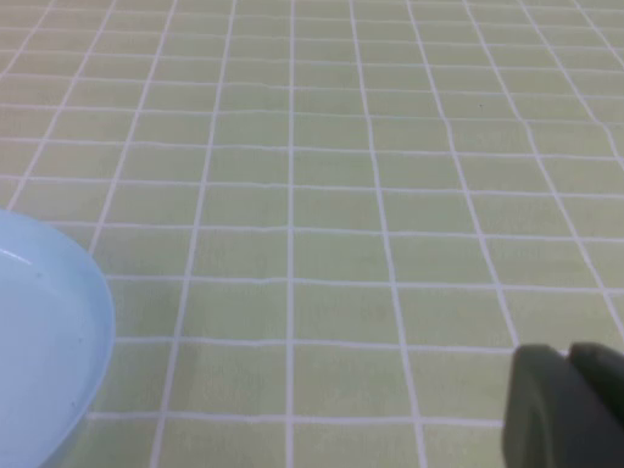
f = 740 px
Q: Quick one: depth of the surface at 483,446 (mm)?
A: Approximately 311 millimeters.
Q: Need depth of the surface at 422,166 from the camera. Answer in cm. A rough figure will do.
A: 49 centimeters, roughly.
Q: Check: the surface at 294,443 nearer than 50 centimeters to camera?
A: yes
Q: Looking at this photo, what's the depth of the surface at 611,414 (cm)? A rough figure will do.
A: About 9 centimeters.
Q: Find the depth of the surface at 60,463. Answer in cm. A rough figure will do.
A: Its depth is about 29 centimeters.
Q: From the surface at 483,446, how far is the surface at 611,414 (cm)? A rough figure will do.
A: I get 23 centimeters.
